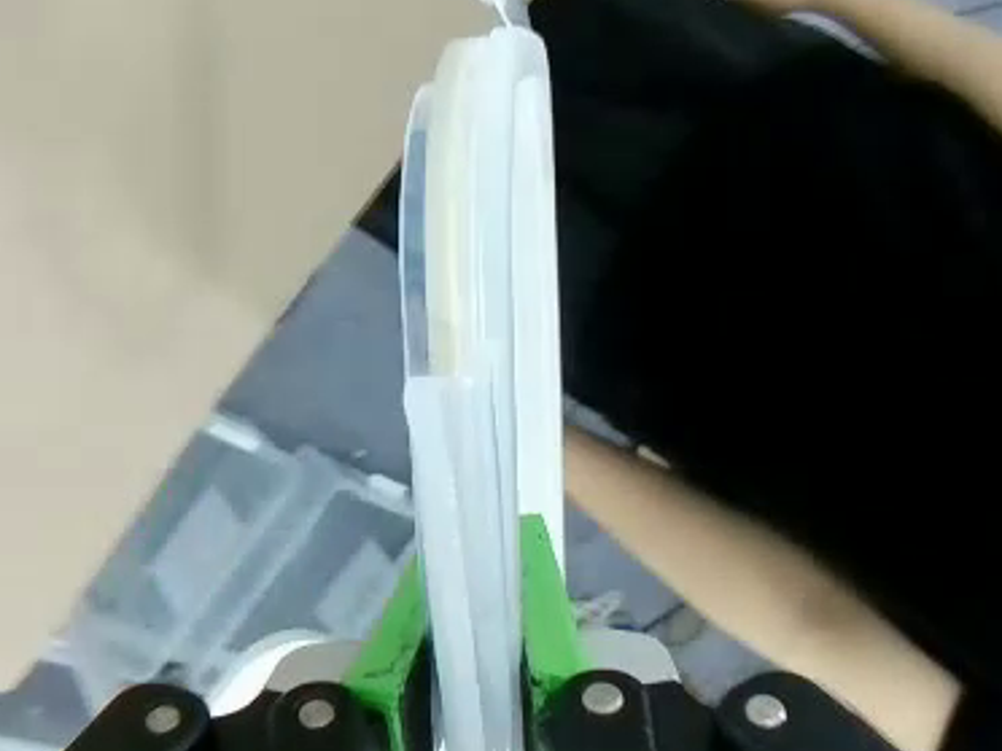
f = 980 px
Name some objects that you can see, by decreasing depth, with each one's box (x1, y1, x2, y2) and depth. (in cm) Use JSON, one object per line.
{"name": "clear plastic container", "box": [186, 450, 415, 692], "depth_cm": 202.2}
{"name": "clear plastic bin", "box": [62, 417, 415, 708], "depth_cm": 172.0}
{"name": "clear plastic container", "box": [62, 417, 318, 705], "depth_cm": 170.9}

